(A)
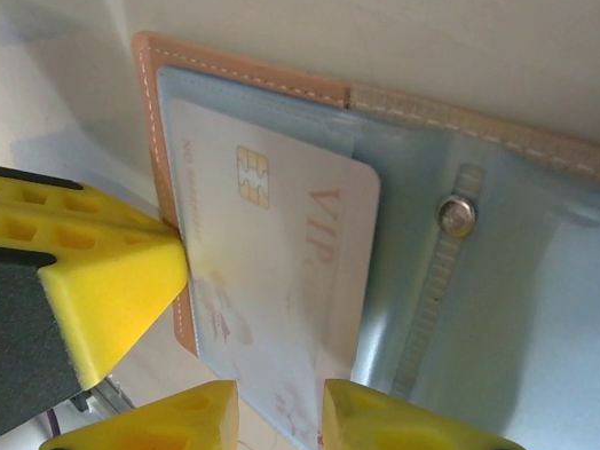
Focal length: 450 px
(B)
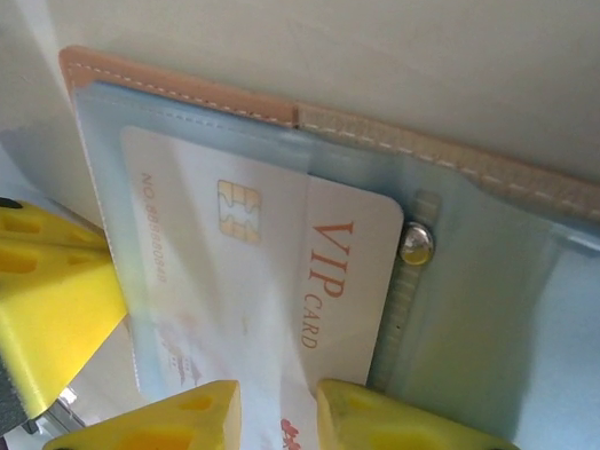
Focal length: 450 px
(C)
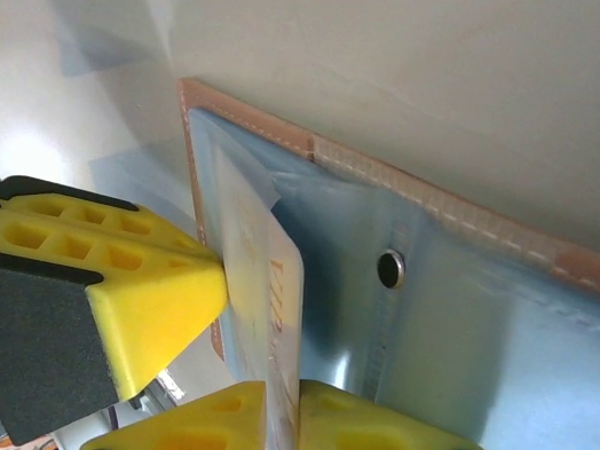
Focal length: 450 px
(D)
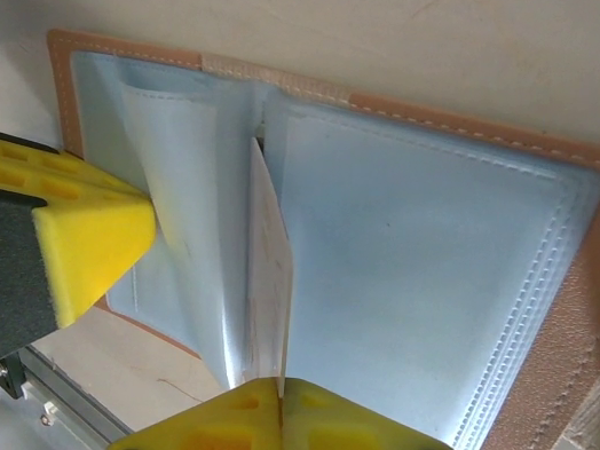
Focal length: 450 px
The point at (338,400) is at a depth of 7.9 centimeters.
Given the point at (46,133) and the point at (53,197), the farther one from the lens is the point at (46,133).
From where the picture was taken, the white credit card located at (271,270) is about 11.2 centimeters away.
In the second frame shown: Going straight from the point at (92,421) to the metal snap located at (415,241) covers 22.8 centimeters.
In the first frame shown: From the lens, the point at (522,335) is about 7.0 centimeters away.
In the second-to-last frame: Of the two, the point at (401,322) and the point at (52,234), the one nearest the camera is the point at (401,322).
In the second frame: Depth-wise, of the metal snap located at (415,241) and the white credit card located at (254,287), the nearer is the metal snap.
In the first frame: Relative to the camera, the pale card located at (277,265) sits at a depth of 9.6 centimeters.
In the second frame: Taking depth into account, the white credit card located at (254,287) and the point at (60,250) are 5.6 centimeters apart.
